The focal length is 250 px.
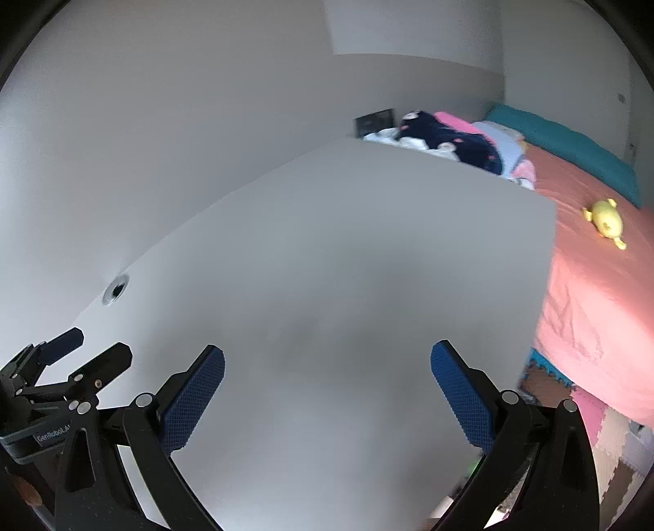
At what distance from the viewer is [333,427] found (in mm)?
155

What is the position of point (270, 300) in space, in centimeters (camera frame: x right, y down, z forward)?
(-5.6, 2.5, 24.4)

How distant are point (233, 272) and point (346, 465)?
232 mm

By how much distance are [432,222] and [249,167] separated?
34.2 cm

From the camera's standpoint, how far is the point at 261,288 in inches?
10.07

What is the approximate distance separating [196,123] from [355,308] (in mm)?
380

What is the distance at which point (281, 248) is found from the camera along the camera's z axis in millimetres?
294

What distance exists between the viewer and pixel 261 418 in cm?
16.6

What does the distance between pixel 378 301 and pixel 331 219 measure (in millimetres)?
141

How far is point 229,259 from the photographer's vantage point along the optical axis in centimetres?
29.7

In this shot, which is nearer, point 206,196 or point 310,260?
point 310,260

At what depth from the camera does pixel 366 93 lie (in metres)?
0.524

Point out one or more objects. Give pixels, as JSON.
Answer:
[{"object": "teal pillow", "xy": [572, 147]}, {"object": "yellow plush toy", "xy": [605, 217]}, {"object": "pink sheet", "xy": [593, 294]}]

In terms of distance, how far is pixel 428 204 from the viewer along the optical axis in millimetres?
310

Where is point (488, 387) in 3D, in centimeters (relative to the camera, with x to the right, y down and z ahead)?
(5.7, 4.0, 6.9)

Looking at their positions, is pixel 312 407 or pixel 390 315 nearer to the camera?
pixel 312 407

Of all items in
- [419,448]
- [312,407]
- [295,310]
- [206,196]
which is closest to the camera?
[419,448]

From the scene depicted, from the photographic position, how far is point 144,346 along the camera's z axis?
0.223 m
